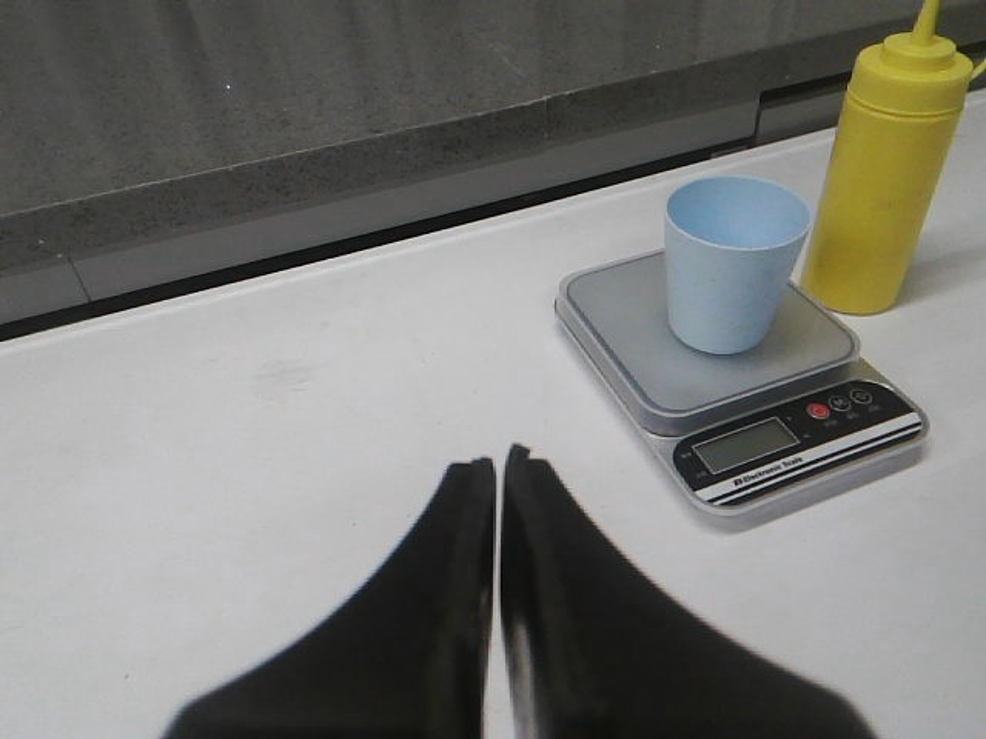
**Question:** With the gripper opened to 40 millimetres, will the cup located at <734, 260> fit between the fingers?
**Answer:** no

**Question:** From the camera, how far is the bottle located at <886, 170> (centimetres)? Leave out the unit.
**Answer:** 44.1

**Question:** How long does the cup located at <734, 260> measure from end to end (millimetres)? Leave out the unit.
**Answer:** 101

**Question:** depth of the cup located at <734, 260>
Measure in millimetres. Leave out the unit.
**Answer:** 387

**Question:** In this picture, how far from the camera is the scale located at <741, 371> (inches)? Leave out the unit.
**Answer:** 17.1

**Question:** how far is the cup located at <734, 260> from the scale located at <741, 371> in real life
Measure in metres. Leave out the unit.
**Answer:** 0.078

